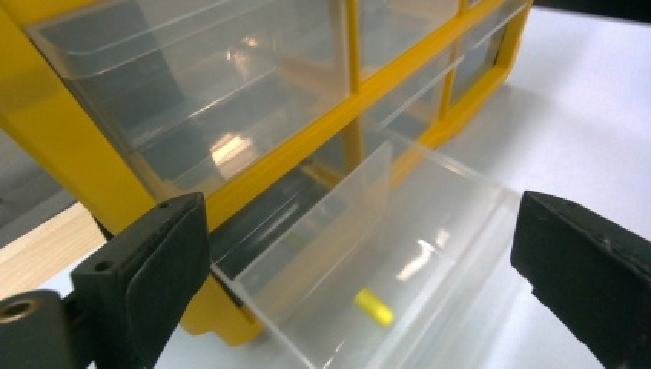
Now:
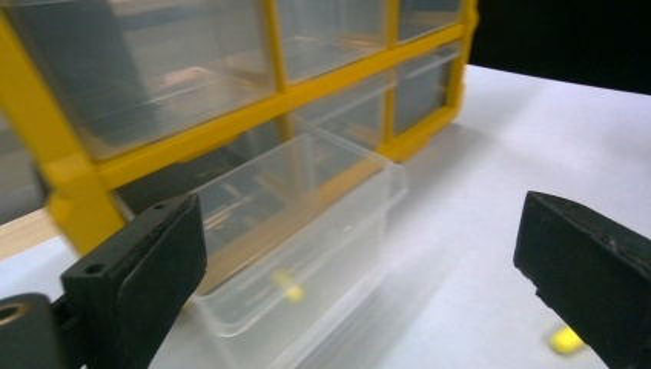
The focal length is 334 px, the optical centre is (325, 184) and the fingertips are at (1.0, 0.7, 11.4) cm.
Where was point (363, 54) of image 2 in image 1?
[434, 27]
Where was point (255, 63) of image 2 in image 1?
[322, 56]
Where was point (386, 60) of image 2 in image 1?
[456, 30]
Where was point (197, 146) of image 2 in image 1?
[276, 174]
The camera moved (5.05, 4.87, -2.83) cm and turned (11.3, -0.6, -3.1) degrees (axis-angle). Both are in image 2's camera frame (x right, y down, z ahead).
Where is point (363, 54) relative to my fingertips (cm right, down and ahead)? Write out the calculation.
Match in image 1: (434, 27)
Lens distortion: small
Corrected for the turn = (434, 27) rotated by (-11.3, 0.6, 3.1) degrees = (437, 107)
Parallax in x = 437 - 363 = 74 px
Pixels from centre = 437 - 325 = 112 px
Depth = (focal length * move right - pixels from centre * move ahead) / parallax = (334 * 5.05 - 112 * (-2.83)) / 74 = (1686.7 - (-316.96)) / 74 = 2003.66 / 74 = 27.1 cm
Right of the camera = (x - centre x) * depth / focal length = (363 - 325) * 27.1 / 334 = 3.1 cm
Down from the camera = (y - centre y) * depth / focal length = (54 - 184) * 27.1 / 334 = -10.5 cm
Offset = (right, down, depth) - fingertips = (3.1, -10.5, 27.1) - (1.0, 0.7, 11.4) = (2.1, -11.2, 15.7) cm
Would closing now pinch that exact spot? no
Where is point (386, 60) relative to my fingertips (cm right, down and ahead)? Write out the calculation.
Match in image 1: (456, 30)
Lens distortion: small
Corrected for the turn = (456, 30) rotated by (-11.3, 0.6, 3.1) degrees = (457, 110)
Parallax in x = 457 - 386 = 71 px
Pixels from centre = 457 - 325 = 132 px
Depth = (focal length * move right - pixels from centre * move ahead) / parallax = (334 * 5.05 - 132 * (-2.83)) / 71 = (1686.7 - (-373.56)) / 71 = 2060.26 / 71 = 29.0 cm
Right of the camera = (x - centre x) * depth / focal length = (386 - 325) * 29.0 / 334 = 5.3 cm
Down from the camera = (y - centre y) * depth / focal length = (60 - 184) * 29.0 / 334 = -10.8 cm
Offset = (right, down, depth) - fingertips = (5.3, -10.8, 29.0) - (1.0, 0.7, 11.4) = (4.3, -11.5, 17.6) cm
Would closing now pinch that exact spot? no
